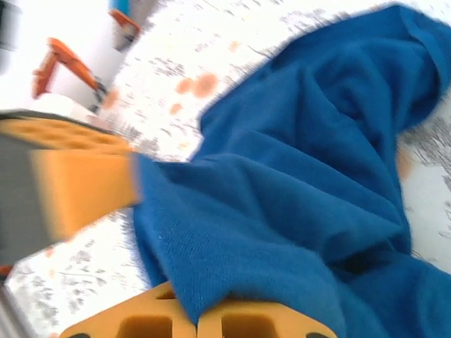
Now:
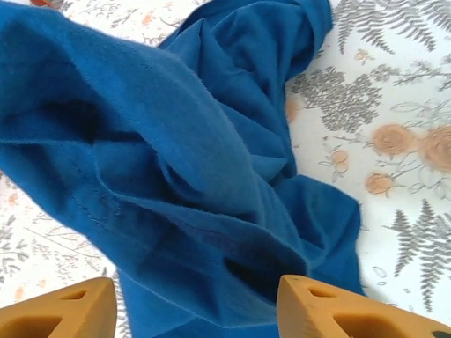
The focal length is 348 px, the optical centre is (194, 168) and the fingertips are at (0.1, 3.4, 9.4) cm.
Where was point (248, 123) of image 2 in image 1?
[357, 188]
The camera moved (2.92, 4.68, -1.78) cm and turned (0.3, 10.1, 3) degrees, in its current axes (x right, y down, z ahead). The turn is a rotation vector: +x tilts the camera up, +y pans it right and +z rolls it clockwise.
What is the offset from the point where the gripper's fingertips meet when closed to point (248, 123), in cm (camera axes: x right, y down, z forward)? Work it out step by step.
In image 1: (357, 188)
Lens distortion: small
With the camera's turn undone = (357, 188) rotated by (-0.3, -10.1, -3) degrees = (288, 182)
Parallax in y = 182 - 123 = 59 px
Pixels from centre = 182 - 168 = 14 px
Depth = (focal length · move down - pixels from centre · move ahead) / parallax = (348 · 4.68 - 14 · (-1.78)) / 59 = (1628.64 - (-24.92)) / 59 = 1653.56 / 59 = 28.0 cm
Right of the camera = (x - centre x) · depth / focal length = (248 - 194) · 28.0 / 348 = 4.3 cm
Down from the camera = (y - centre y) · depth / focal length = (123 - 168) · 28.0 / 348 = -3.6 cm
From the fingertips = (right, down, depth) - fingertips = (4.3, -3.6, 28.0) - (0.1, 3.4, 9.4) = (4.2, -7.0, 18.6) cm
Between the fingers? no
